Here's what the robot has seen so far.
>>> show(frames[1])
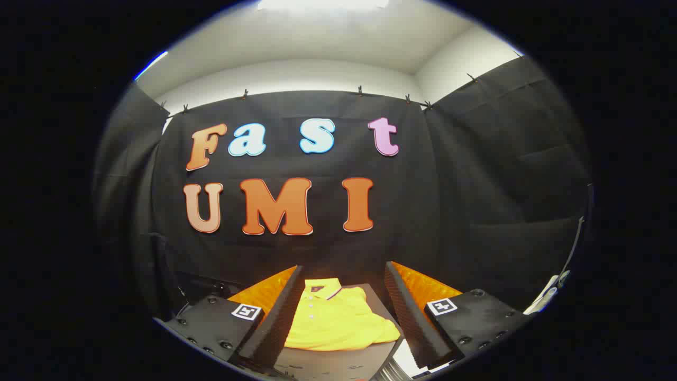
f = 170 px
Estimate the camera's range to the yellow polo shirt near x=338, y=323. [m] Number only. 0.264
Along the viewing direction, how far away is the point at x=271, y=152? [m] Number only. 0.903
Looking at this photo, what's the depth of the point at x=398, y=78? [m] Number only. 1.323
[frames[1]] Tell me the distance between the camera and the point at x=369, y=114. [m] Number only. 1.058
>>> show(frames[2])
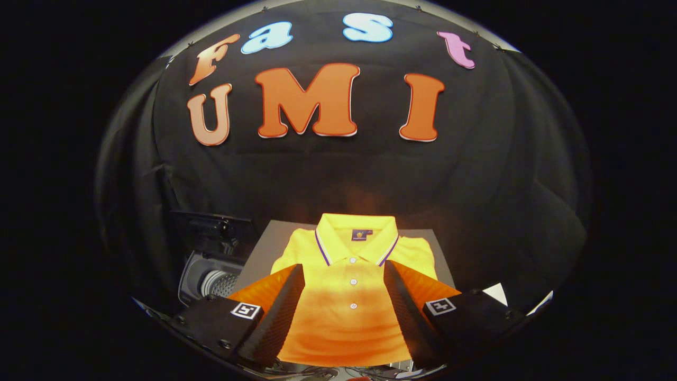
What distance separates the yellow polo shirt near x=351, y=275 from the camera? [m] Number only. 0.225
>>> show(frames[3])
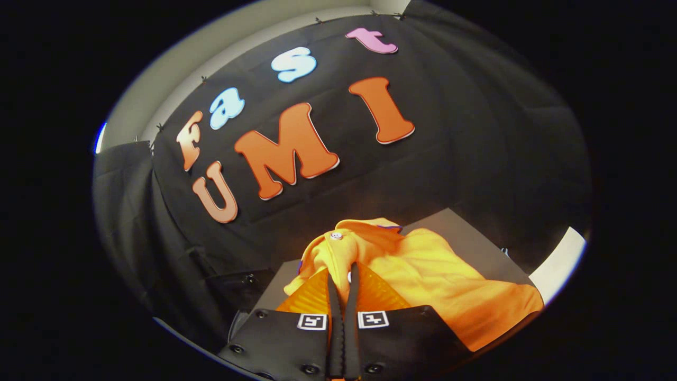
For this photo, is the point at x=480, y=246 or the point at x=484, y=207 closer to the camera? point at x=480, y=246
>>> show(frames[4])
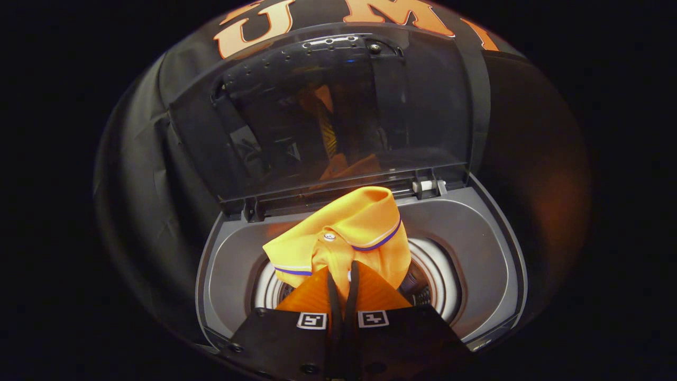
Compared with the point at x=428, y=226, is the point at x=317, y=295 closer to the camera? Yes
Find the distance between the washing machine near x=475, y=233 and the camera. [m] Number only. 0.162
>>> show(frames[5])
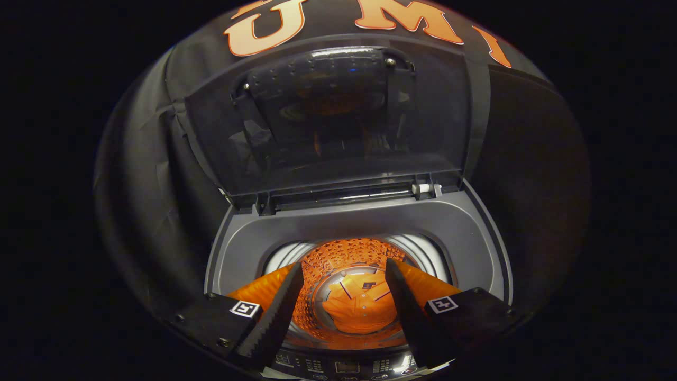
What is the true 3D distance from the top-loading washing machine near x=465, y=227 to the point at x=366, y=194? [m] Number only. 0.157
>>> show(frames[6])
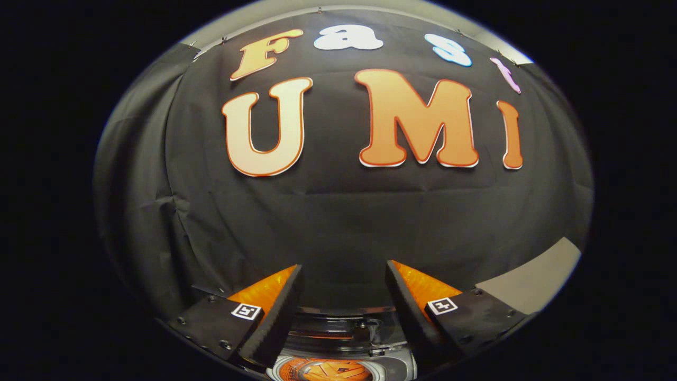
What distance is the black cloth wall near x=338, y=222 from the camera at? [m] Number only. 0.475
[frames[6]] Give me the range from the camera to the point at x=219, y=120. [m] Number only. 0.419
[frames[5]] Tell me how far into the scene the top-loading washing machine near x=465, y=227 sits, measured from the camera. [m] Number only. 0.194
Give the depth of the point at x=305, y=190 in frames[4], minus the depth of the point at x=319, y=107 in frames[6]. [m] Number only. -0.163
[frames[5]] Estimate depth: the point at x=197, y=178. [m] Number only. 0.495
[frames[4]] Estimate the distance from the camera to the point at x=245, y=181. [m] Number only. 0.211
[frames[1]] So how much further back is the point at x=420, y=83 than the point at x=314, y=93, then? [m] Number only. 0.264
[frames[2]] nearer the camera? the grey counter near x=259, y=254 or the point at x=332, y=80 grey counter near x=259, y=254
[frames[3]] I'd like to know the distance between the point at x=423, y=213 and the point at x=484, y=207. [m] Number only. 0.290
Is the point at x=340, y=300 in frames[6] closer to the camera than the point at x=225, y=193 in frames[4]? No
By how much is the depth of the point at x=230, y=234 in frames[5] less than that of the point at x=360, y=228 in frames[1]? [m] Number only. 0.660
